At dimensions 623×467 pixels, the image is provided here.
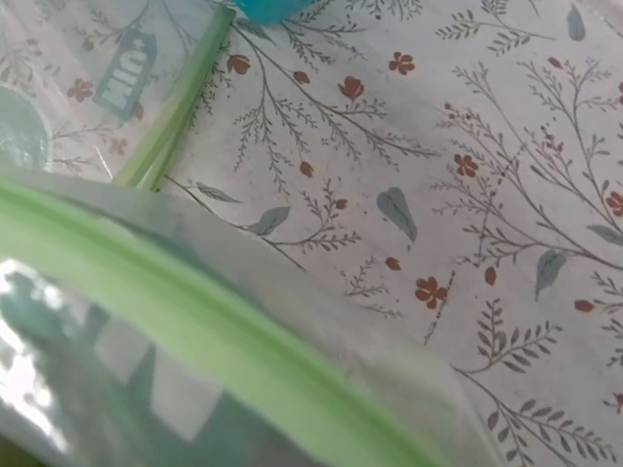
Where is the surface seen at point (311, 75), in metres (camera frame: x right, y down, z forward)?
(-0.002, -0.099, 0.382)

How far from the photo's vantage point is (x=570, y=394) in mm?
358

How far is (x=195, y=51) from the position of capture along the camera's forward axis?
362 millimetres

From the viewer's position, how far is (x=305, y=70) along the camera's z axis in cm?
38.2

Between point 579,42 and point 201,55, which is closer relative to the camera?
point 201,55

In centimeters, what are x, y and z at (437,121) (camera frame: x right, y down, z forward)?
(7.5, -6.9, 39.3)

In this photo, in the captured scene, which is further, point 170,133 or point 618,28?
point 618,28

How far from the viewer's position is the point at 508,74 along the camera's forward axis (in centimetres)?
41.9

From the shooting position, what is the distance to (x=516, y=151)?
1.314ft

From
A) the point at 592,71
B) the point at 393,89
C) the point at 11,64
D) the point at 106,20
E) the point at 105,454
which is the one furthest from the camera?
the point at 592,71

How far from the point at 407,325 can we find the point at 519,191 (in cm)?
11.1

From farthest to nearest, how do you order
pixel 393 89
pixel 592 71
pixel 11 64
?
pixel 592 71 > pixel 393 89 > pixel 11 64

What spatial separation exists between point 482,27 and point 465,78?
44mm

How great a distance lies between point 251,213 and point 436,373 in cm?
12.5

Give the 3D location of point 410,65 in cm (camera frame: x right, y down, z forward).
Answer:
(6.1, -10.6, 40.3)

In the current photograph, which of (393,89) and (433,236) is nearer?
(433,236)

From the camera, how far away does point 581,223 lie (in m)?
0.39

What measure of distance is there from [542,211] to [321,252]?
0.14 m

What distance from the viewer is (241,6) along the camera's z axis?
0.37 meters

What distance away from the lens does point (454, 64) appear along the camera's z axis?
0.41 m

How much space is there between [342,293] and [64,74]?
215mm

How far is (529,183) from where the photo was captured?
1.295 feet

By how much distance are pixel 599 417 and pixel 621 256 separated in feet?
0.29
